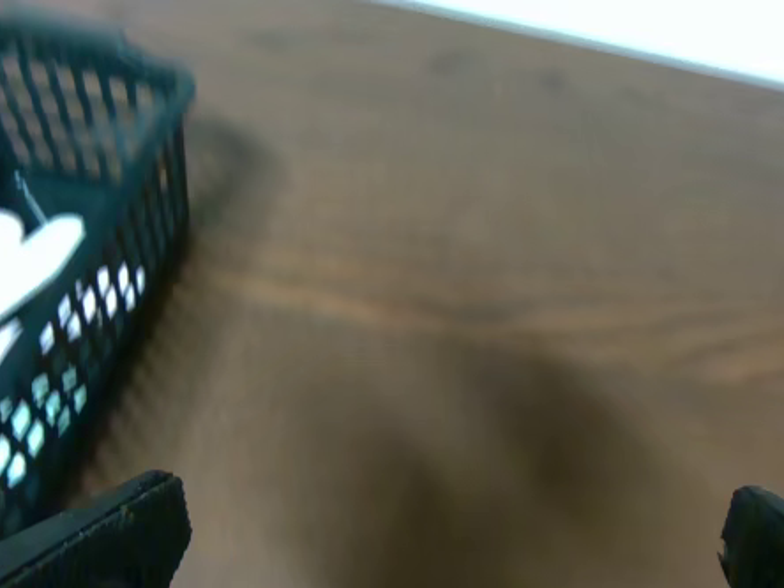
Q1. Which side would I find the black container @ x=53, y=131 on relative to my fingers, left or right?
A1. left

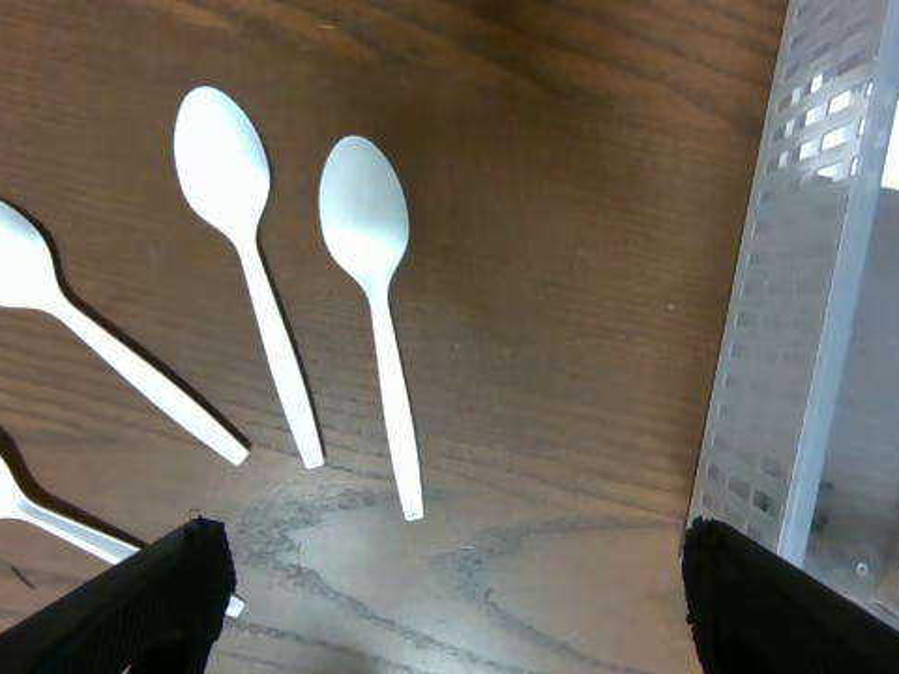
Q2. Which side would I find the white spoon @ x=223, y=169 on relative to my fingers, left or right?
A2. left

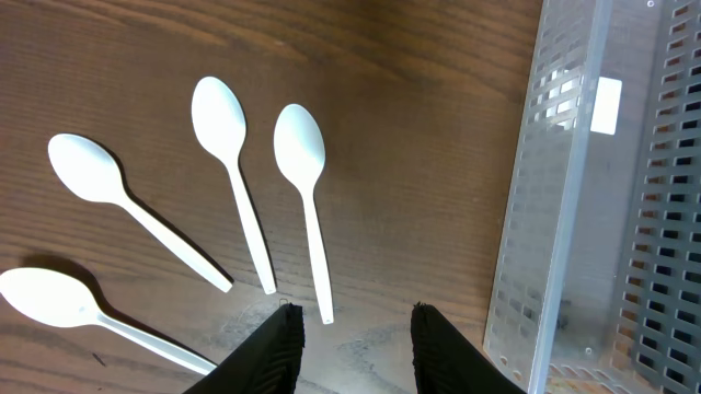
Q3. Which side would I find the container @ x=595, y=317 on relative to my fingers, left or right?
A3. right

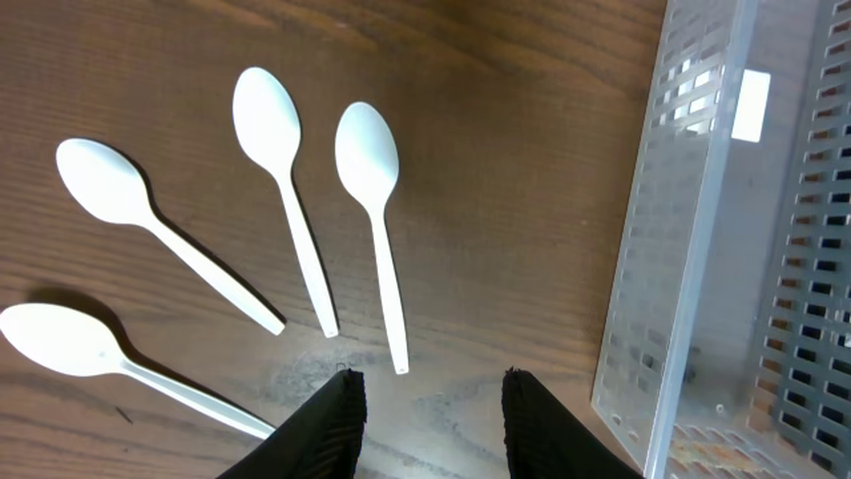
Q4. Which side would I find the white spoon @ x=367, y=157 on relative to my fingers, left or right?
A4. left

